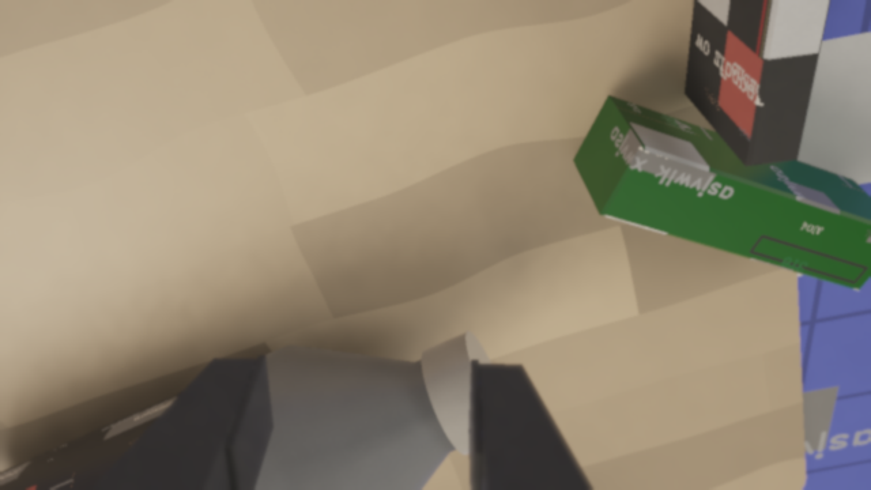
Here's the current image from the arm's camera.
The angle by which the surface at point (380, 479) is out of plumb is 59 degrees.
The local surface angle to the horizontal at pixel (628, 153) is 89 degrees.
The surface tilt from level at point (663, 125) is 90 degrees.
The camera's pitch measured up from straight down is 36 degrees.
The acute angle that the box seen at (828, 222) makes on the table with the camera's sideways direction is 21 degrees.
